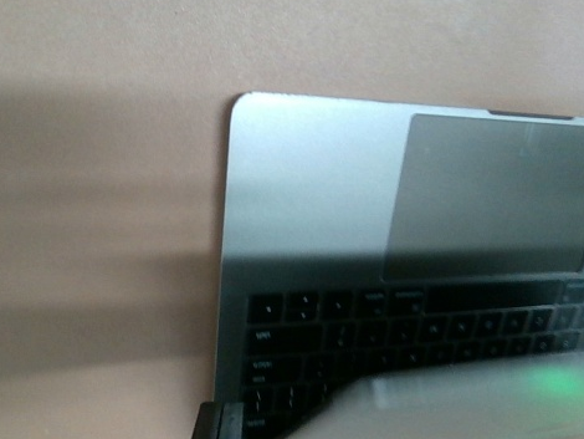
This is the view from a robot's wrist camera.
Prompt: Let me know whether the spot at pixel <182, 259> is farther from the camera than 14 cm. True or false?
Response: true

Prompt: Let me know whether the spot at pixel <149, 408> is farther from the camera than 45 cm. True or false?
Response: false

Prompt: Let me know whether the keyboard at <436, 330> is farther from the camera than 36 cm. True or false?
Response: false

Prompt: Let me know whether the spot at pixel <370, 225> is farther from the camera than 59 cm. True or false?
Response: false

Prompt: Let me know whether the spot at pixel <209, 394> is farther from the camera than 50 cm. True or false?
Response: false

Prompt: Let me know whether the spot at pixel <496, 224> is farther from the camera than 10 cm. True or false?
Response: true

